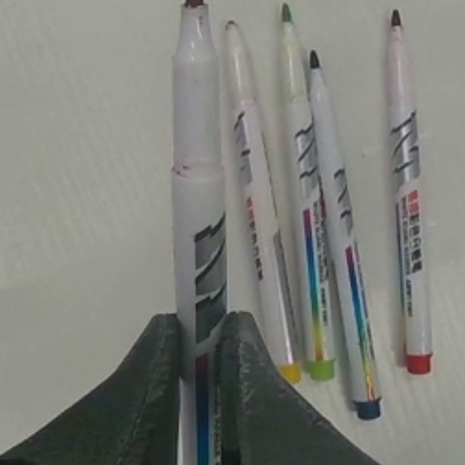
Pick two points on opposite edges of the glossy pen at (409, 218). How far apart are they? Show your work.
True size ≈ 13.5 cm
Edges: (395, 10), (420, 372)
Size in pixels = sqrt((420 - 395)^2 + (372 - 10)^2) = 363 px
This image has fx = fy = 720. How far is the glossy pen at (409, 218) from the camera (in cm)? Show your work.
Depth = focal length * true size / size in pixels = 720 * 13.5 / 363 = 26.8 cm
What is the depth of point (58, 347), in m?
0.24
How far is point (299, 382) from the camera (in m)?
0.26
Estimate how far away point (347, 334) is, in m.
0.26
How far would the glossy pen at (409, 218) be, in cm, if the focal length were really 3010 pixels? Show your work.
Depth = focal length * true size / size in pixels = 3010 * 13.5 / 363 = 111.9 cm
